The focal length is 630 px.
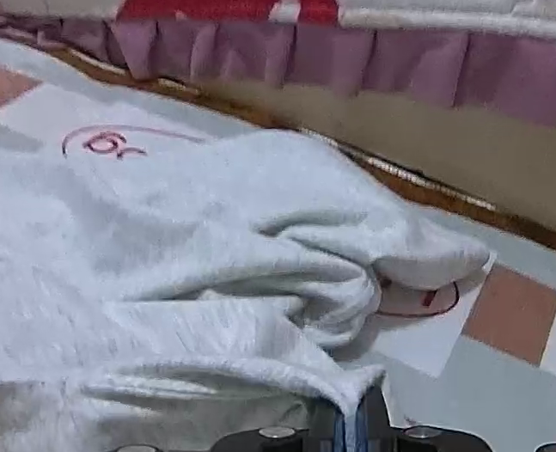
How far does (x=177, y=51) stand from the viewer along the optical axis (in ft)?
1.529

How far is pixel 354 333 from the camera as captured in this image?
28.7 centimetres

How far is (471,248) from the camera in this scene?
1.095 feet

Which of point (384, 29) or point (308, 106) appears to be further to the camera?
point (308, 106)

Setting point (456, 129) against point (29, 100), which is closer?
point (456, 129)

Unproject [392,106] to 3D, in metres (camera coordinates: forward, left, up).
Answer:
(0.395, -0.071, 0.076)

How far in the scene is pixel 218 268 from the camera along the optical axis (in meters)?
0.254

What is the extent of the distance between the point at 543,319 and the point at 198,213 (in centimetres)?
19.2

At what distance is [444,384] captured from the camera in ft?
0.942

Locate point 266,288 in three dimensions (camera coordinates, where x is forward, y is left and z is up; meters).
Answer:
(0.261, 0.005, -0.025)

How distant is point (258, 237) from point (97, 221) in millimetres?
82

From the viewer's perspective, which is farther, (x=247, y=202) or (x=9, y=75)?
(x=9, y=75)

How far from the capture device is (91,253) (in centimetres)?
27.8

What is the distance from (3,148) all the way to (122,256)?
195 mm

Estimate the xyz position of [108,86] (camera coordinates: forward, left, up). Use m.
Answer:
(0.481, 0.133, 0.109)

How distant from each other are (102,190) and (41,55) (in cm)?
27.3

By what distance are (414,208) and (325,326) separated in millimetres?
145

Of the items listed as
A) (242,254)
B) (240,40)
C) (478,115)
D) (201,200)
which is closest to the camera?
(242,254)

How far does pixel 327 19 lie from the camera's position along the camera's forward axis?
1.269 ft

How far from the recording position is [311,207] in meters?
0.310

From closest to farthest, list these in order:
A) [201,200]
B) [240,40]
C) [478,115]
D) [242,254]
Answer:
[242,254]
[201,200]
[478,115]
[240,40]

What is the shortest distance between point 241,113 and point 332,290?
8.89 inches

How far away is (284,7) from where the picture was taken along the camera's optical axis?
39.9 centimetres
